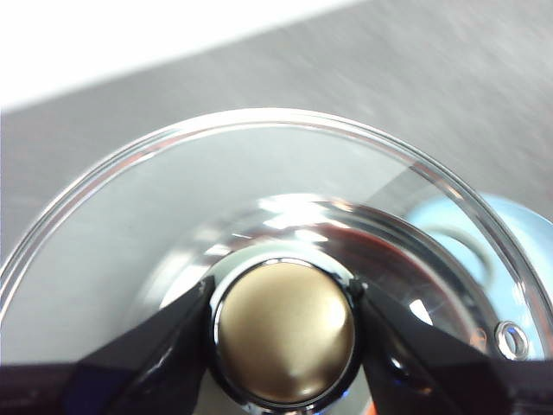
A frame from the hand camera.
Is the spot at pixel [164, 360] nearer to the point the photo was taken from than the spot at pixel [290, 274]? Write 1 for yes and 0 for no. 1
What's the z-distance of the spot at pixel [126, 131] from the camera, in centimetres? 56.4
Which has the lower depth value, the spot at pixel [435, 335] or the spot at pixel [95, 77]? spot at pixel [435, 335]
